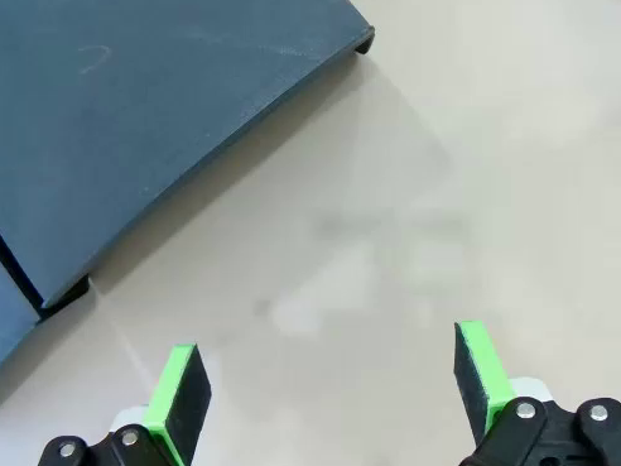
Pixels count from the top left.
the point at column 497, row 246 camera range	23.1 centimeters
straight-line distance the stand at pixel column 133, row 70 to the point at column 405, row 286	17.5 centimeters
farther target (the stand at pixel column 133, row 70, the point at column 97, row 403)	the point at column 97, row 403
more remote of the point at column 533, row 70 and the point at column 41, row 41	the point at column 533, row 70
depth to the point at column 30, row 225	20.6 centimeters
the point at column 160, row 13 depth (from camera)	19.0 centimeters
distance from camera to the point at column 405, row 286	23.9 centimeters
